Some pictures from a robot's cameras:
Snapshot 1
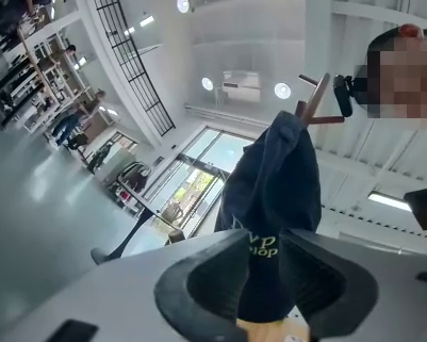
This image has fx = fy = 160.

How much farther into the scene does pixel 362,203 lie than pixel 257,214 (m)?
1.95

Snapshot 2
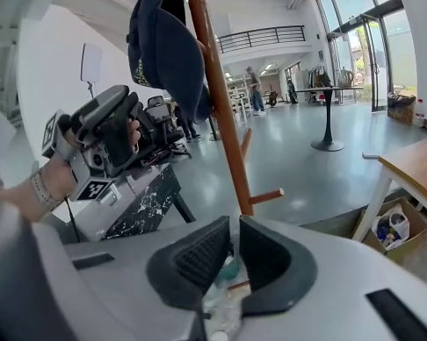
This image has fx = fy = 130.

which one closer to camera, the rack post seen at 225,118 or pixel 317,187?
rack post seen at 225,118

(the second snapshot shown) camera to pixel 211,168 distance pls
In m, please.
1.83

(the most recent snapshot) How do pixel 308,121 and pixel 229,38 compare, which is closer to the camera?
pixel 308,121

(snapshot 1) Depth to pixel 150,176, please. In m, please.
5.84

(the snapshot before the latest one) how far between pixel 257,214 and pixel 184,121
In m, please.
7.60

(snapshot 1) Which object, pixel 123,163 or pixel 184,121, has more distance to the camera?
pixel 184,121

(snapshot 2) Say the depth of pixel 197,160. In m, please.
2.20

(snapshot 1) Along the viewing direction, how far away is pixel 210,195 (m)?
4.68

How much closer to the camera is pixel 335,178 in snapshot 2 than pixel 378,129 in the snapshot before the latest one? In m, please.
0.31

